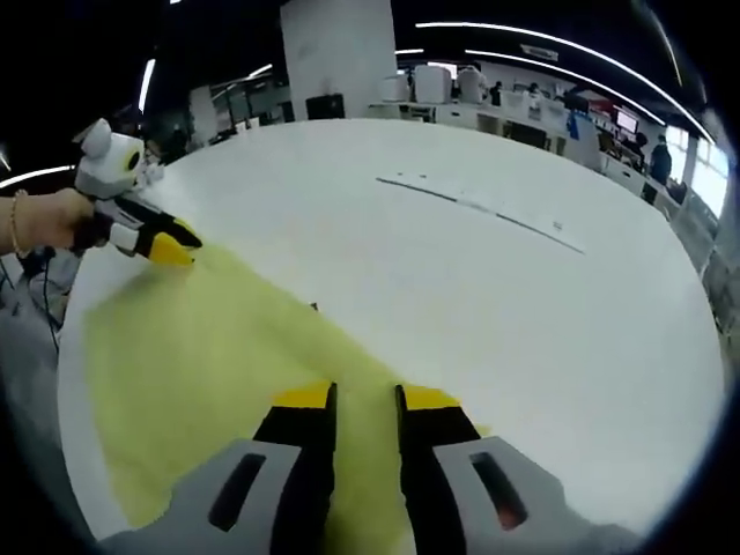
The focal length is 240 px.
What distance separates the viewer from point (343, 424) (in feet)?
0.355

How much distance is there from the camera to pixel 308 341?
14.3cm

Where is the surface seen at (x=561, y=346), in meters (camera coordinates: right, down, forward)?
(0.135, 0.048, 0.125)

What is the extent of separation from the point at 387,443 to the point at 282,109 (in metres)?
3.955

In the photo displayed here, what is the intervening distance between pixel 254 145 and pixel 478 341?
0.925 metres

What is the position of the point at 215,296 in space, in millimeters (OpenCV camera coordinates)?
(-125, 16, 176)

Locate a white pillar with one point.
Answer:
[338, 53]

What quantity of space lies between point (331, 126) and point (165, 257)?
0.827 m

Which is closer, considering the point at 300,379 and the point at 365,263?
the point at 300,379

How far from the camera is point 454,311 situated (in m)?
0.158

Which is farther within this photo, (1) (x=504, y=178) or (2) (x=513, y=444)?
(1) (x=504, y=178)

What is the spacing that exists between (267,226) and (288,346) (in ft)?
0.570

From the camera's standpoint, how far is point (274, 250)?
0.226 m

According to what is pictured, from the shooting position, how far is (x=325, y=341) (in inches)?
5.66

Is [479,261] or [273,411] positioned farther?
[479,261]

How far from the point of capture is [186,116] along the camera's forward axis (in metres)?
3.251

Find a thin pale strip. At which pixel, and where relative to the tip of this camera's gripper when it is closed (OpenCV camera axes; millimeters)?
[480, 208], offset (124, -137, 132)

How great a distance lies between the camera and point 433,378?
12.5 centimetres

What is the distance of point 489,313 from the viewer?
153mm
